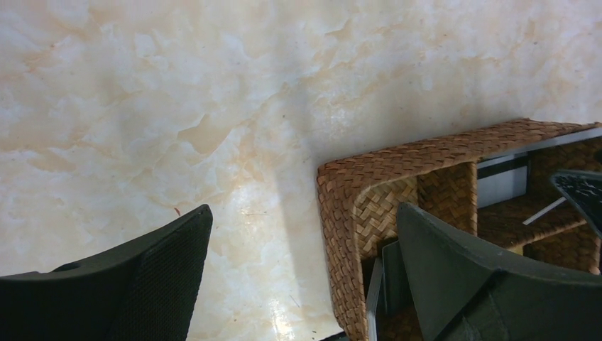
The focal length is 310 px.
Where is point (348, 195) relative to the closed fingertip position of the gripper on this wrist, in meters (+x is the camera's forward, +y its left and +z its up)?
(0.076, -0.031, 0.001)

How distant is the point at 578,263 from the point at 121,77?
47.6 cm

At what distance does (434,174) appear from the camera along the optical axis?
0.292 metres

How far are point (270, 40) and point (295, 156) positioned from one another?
3.99 inches

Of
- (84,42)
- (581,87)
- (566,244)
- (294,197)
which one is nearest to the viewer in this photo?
(84,42)

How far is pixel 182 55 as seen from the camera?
0.782 feet

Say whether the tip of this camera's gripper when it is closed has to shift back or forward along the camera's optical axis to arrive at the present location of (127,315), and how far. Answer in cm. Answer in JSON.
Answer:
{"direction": "back", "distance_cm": 7.2}

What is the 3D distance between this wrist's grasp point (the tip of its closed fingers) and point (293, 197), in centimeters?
14.1

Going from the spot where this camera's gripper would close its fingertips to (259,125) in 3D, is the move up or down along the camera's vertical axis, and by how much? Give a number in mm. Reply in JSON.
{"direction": "up", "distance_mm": 58}

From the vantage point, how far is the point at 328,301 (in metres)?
0.326

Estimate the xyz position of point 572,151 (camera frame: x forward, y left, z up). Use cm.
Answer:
(30.8, -27.1, 1.9)

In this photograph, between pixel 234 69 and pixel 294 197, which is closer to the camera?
pixel 234 69

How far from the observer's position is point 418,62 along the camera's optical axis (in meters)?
0.295

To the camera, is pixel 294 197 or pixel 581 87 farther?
pixel 581 87

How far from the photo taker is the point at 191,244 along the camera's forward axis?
0.391 ft

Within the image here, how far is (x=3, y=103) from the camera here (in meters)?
0.214

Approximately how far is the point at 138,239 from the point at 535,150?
1.327ft

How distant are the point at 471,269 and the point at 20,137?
29.2cm

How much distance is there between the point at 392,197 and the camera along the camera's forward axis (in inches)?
12.49

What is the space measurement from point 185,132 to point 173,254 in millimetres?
168

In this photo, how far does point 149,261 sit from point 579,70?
472 mm

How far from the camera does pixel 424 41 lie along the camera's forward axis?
29.2 centimetres

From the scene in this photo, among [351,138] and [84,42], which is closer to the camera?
[84,42]

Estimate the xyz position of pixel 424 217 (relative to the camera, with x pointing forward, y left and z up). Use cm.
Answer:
(12.2, -4.7, -1.9)

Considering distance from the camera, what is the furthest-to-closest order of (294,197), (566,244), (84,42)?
(566,244)
(294,197)
(84,42)

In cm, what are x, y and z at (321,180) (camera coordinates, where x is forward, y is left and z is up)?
(27.7, -1.4, -0.9)

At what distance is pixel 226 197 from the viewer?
0.892 feet
